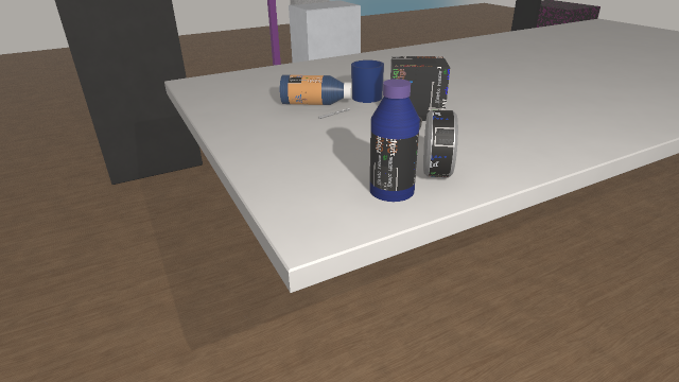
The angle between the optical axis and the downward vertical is 60 degrees.
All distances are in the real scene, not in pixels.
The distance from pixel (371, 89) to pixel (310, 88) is 4.5 inches.
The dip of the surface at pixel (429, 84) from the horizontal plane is 90 degrees.
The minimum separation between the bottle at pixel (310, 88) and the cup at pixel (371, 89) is 0.3 inches.
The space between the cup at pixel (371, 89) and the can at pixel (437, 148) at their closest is 9.8 inches.
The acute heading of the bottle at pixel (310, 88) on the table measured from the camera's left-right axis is 6 degrees.
